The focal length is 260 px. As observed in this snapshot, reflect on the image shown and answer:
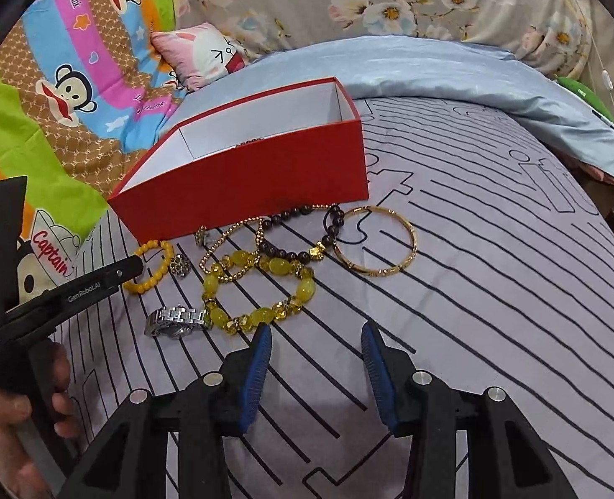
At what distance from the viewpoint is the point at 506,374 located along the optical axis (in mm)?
89

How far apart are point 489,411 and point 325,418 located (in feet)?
0.251

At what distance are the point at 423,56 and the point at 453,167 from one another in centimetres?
62.2

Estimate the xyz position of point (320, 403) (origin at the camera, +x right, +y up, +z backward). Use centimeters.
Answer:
(0.6, -7.4, -10.9)

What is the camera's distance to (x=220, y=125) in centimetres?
31.6

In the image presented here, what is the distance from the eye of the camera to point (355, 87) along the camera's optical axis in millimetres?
360

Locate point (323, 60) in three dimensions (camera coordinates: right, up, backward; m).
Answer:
(0.041, 0.549, -0.607)

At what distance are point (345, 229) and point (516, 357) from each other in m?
0.139

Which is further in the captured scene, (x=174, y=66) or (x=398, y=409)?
(x=174, y=66)

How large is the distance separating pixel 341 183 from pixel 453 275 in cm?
10.1

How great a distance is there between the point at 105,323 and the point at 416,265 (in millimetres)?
259

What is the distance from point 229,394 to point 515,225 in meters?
0.203

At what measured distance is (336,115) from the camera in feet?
1.013

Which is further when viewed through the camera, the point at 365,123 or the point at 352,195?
the point at 365,123

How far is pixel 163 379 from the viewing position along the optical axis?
0.132m

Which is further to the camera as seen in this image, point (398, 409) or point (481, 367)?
point (481, 367)

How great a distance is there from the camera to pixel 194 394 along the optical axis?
66 millimetres

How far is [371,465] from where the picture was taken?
0.269ft

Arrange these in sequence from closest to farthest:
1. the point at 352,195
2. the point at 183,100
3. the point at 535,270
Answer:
the point at 535,270 → the point at 352,195 → the point at 183,100

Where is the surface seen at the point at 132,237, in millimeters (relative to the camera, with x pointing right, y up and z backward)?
(-203, 17, -252)

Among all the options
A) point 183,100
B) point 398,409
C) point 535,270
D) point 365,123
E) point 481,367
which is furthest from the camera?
point 183,100

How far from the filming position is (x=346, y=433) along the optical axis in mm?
96

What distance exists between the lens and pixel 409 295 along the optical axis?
0.448 feet
